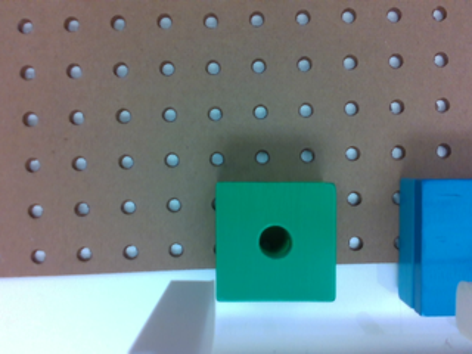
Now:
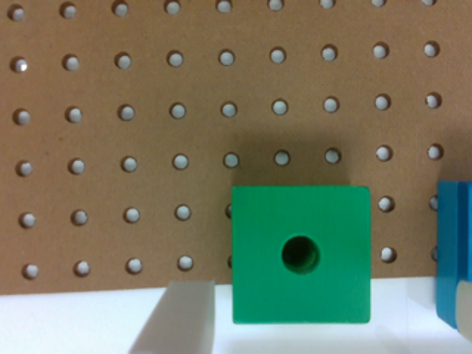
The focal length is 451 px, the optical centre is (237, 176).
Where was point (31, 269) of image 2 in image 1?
[39, 254]
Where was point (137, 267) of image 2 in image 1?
[134, 253]
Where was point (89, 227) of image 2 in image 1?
[91, 218]
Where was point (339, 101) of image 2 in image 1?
[313, 107]
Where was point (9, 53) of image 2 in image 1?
[19, 62]
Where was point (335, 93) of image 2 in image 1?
[309, 100]
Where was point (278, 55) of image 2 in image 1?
[258, 66]
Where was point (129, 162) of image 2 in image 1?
[126, 160]
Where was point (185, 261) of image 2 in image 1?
[175, 248]
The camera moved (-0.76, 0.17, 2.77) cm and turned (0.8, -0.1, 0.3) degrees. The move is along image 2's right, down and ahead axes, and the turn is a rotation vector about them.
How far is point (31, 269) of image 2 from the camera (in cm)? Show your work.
In image 1: (39, 254)
Lens distortion: small
With the camera's turn undone = (39, 254) rotated by (-0.8, 0.1, -0.3) degrees = (40, 261)
Parallax in x = 40 - 31 = 9 px, too small to triangulate
Estimated depth: about 21.9 cm
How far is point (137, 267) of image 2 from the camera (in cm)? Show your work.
In image 1: (134, 253)
Lens distortion: small
With the camera's turn undone = (134, 253) rotated by (-0.8, 0.1, -0.3) degrees = (135, 260)
Parallax in y = 260 - 267 = -7 px, too small to triangulate
Estimated depth: about 21.9 cm
